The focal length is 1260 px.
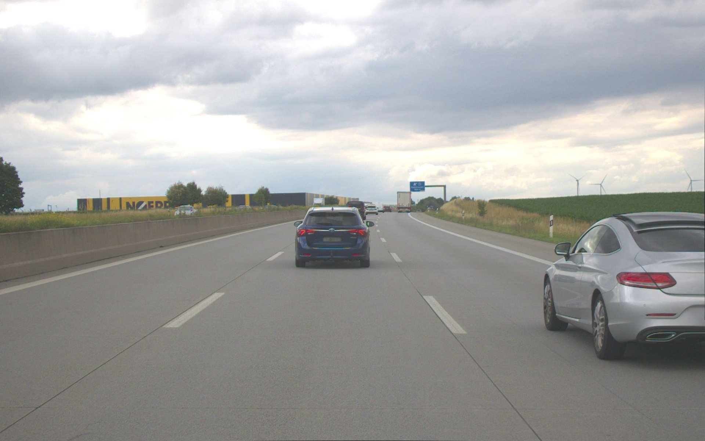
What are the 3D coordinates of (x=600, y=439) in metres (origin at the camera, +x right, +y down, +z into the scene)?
(1.63, 1.44, 8.18)

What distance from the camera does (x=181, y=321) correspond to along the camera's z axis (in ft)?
52.8

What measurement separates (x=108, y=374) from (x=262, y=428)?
2.95 meters

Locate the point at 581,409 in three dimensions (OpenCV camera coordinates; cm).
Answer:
(173, 144, 941)

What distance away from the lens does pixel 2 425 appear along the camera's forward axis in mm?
8568

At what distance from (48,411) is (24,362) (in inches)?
116

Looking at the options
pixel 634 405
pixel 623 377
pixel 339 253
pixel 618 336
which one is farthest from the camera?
pixel 339 253

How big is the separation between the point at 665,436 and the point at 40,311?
11.0 m

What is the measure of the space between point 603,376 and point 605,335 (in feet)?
4.81

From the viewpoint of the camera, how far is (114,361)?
12157 mm

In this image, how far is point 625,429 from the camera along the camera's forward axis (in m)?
8.54

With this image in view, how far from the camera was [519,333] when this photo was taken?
14.9m

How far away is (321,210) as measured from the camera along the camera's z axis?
28270 millimetres

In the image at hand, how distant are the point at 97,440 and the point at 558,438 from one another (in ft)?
9.76

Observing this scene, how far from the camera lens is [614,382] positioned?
35.7 feet

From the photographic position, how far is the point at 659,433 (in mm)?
8409

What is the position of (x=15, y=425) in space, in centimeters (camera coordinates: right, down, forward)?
(-230, 143, 865)

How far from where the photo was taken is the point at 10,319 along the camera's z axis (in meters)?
16.1

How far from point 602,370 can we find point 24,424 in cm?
543

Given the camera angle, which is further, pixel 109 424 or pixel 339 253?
pixel 339 253

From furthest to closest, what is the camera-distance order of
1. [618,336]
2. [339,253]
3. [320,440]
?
[339,253]
[618,336]
[320,440]

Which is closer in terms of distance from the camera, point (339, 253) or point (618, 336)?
point (618, 336)

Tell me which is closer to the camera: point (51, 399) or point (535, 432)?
point (535, 432)
